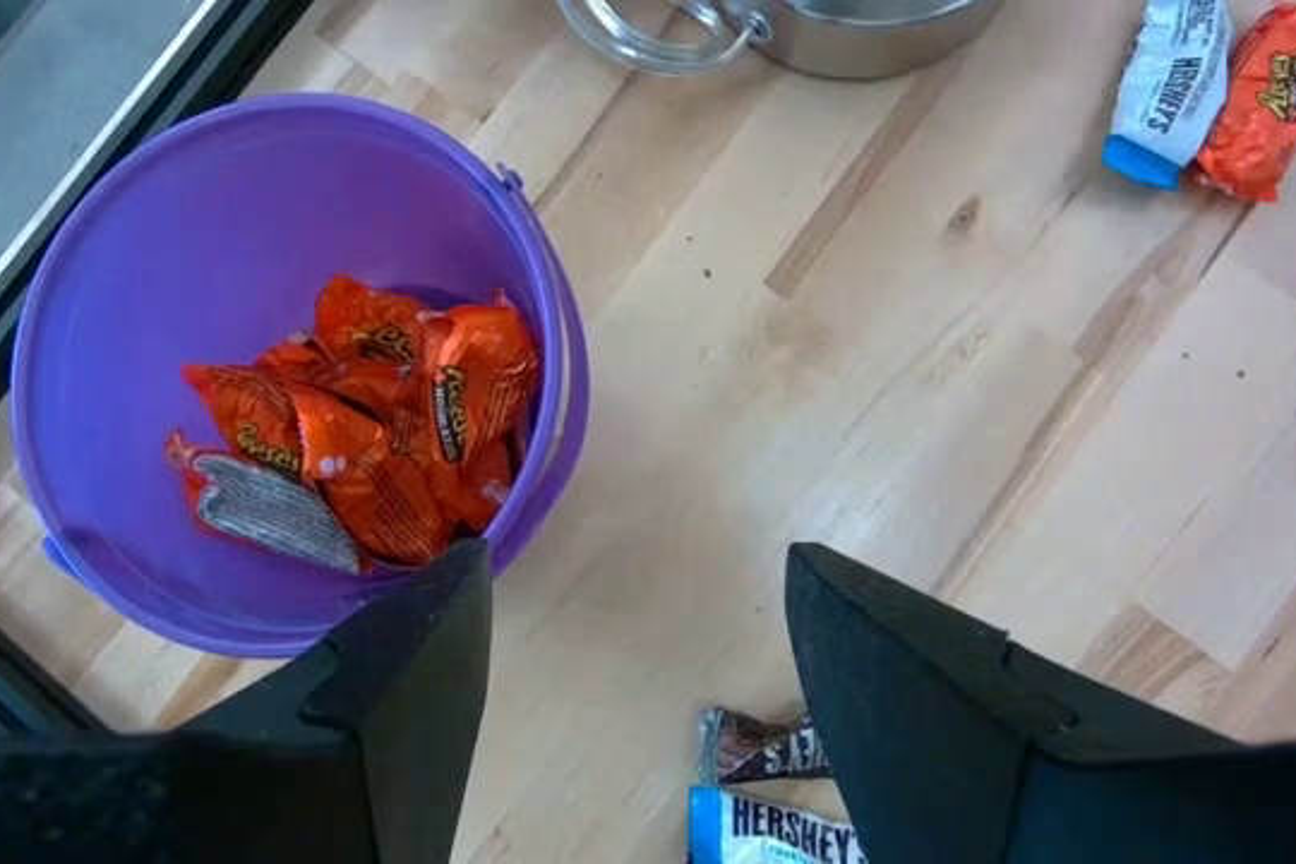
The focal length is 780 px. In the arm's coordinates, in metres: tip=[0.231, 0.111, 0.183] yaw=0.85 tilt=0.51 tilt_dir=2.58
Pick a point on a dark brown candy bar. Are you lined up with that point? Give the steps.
Dark brown candy bar: at (752, 752)
Where the gripper would land: (642, 564)
Offset right in the picture ≈ 0.038 m
Offset up in the picture ≈ -0.065 m
Picture right, in the arm's axes = (cos(yaw), sin(yaw)) = (cos(0.85), sin(0.85)) = (0.660, 0.751)
Picture up, in the arm's axes = (-sin(yaw), cos(yaw)) = (-0.751, 0.660)
Move = offset right × picture right + offset up × picture up = 0.038 × (0.660, 0.751) + (-0.065) × (-0.751, 0.660) = (0.074, -0.014) m
Target = tip + move = (0.231, 0.111) + (0.074, -0.014) = (0.305, 0.097) m
Distance to move = √(0.074² + (-0.014)²) = 0.075 m
Lined up (within 0.02 m)? 0.075 ≥ 0.02, so no
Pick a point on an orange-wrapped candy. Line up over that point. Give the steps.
Orange-wrapped candy: at (1280, 68)
Where the gripper would land: (642, 564)
Offset right in the picture ≈ 0.234 m
Offset up in the picture ≈ 0.178 m
Picture right, in the arm's axes = (cos(yaw), sin(yaw)) = (cos(0.85), sin(0.85)) = (0.660, 0.751)
Picture up, in the arm's axes = (-sin(yaw), cos(yaw)) = (-0.751, 0.660)
Move = offset right × picture right + offset up × picture up = 0.234 × (0.660, 0.751) + 0.178 × (-0.751, 0.660) = (0.021, 0.293) m
Target = tip + move = (0.231, 0.111) + (0.021, 0.293) = (0.252, 0.404) m
Distance to move = √(0.021² + 0.293²) = 0.294 m
Lined up before moving (within 0.02 m)? 0.294 ≥ 0.02, so no
